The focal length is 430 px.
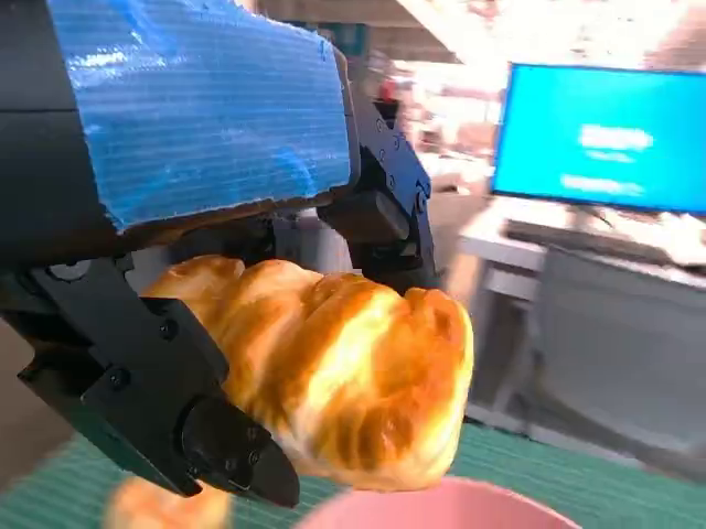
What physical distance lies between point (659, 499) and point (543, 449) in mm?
104

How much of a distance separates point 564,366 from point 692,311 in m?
0.286

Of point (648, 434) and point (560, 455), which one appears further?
point (648, 434)

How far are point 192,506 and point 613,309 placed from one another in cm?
94.2

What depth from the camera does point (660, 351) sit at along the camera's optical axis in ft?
2.989

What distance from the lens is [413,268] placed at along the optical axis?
0.137 meters

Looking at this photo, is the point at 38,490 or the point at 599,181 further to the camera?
the point at 599,181

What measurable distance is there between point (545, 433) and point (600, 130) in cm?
83.2

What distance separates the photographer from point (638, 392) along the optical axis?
0.957 m

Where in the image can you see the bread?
(343, 386)

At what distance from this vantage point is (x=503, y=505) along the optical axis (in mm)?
255

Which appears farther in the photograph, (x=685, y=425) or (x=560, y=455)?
(x=685, y=425)

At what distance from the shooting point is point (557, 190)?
1203 mm

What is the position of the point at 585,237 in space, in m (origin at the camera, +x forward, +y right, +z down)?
(1.132, 0.615, -0.078)

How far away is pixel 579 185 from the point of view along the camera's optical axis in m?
1.192

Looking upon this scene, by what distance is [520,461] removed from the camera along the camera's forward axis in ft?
1.394

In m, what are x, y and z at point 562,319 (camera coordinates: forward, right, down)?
(0.998, 0.488, 0.120)

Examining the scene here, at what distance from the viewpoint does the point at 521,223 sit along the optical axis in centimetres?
125.3
